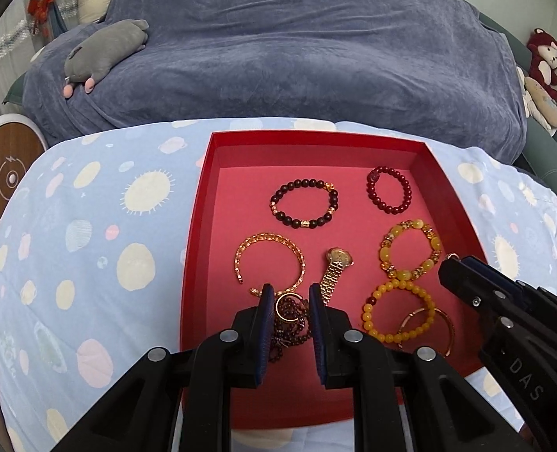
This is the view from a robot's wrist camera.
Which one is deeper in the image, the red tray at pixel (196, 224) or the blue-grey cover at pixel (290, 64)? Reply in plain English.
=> I'd go with the blue-grey cover.
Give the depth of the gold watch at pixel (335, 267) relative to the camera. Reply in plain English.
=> The depth is 19.2 centimeters.
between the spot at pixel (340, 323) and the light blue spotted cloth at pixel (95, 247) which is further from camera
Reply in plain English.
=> The farther one is the light blue spotted cloth at pixel (95, 247).
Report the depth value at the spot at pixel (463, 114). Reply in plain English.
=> 61.1 centimeters from the camera.
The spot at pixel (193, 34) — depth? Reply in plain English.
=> 75.6 centimeters, roughly.
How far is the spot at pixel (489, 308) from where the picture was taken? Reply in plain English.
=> Maybe 7.7 centimeters.
